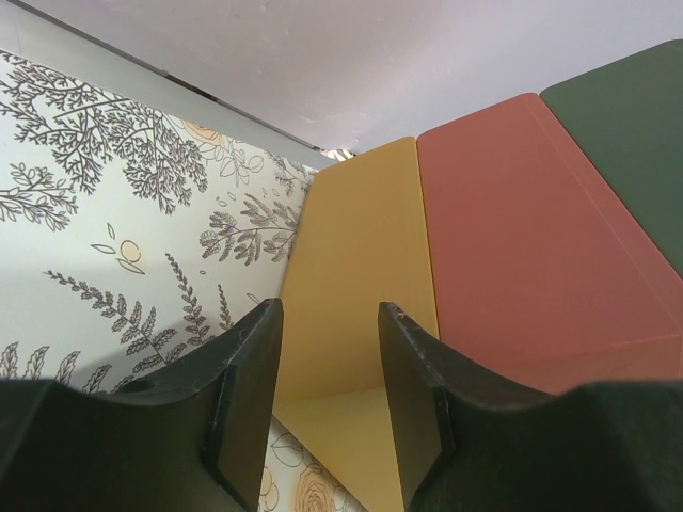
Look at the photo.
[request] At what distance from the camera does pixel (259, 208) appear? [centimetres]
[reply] 21.6 centimetres.
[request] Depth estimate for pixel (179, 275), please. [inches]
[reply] 5.8 inches.
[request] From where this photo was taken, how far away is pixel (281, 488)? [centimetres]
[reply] 17.0 centimetres.
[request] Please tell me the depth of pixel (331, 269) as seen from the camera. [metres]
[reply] 0.191 metres.
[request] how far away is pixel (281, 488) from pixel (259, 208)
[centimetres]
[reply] 13.0 centimetres.
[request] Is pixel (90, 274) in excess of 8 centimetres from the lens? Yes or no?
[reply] Yes.
